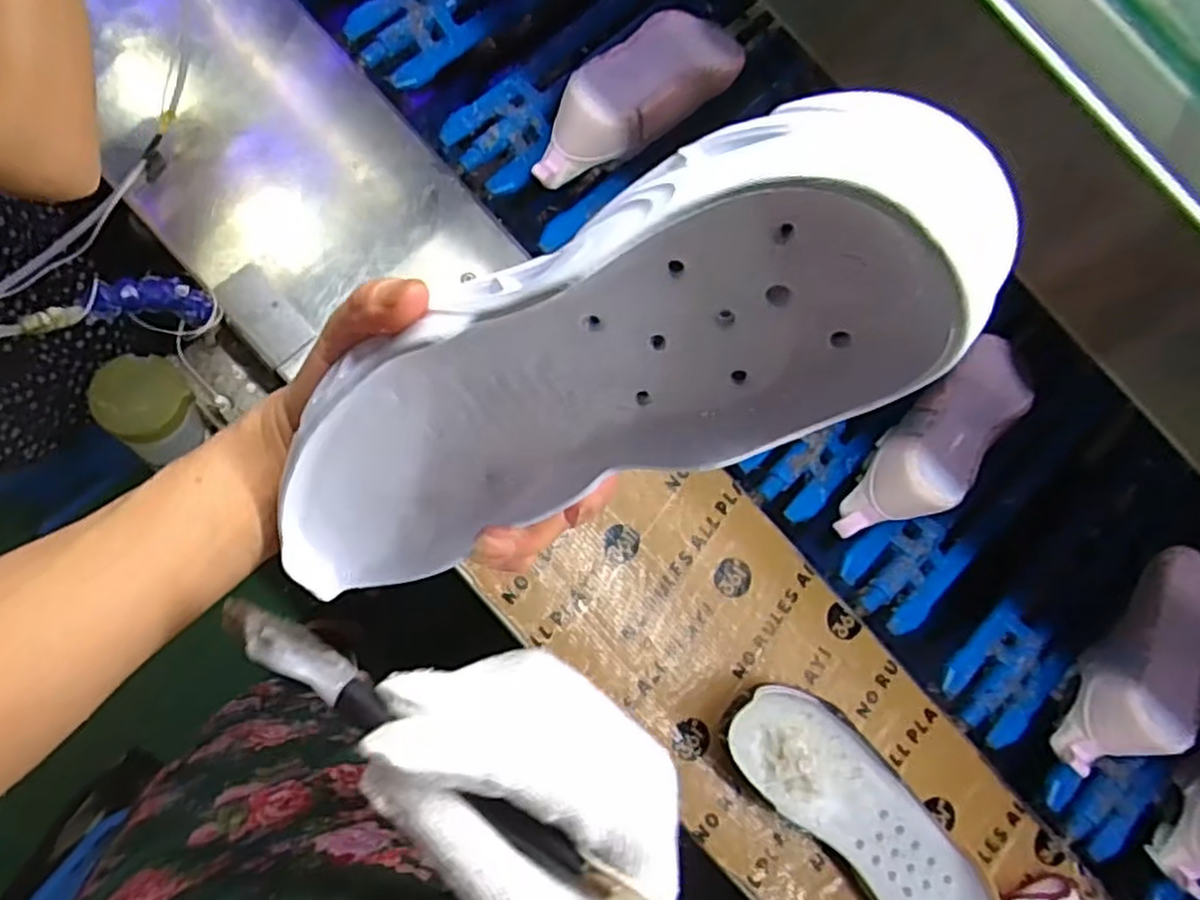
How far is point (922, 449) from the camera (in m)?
0.612
